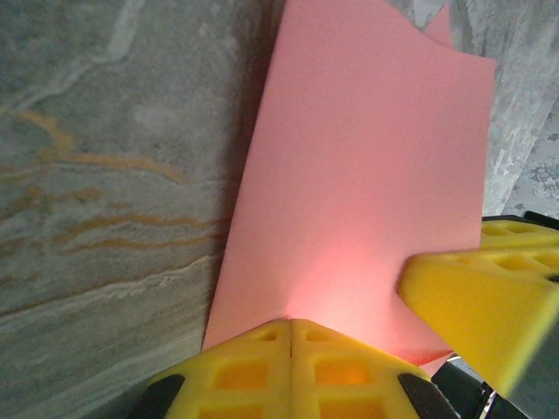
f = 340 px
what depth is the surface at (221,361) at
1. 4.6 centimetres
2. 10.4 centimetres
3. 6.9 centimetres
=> 3
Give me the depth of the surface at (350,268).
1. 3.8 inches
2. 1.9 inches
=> 1
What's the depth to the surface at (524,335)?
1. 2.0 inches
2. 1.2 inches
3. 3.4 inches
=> 3
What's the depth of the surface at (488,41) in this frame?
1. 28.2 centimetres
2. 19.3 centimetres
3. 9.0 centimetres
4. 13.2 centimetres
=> 4
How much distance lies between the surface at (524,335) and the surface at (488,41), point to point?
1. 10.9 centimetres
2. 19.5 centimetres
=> 1
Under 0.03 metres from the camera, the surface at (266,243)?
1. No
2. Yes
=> 1
